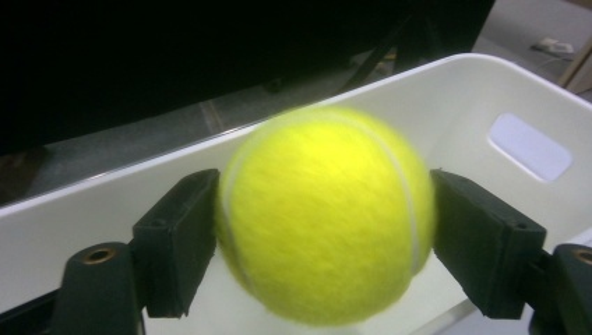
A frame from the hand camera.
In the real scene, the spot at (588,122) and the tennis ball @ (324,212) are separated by 138 mm, point to point.
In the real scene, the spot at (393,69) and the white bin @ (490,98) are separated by 1420 mm, point to point.
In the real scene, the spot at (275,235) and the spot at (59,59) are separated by 1109 mm, point to point.
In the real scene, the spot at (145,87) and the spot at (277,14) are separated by 512 mm, point to point.
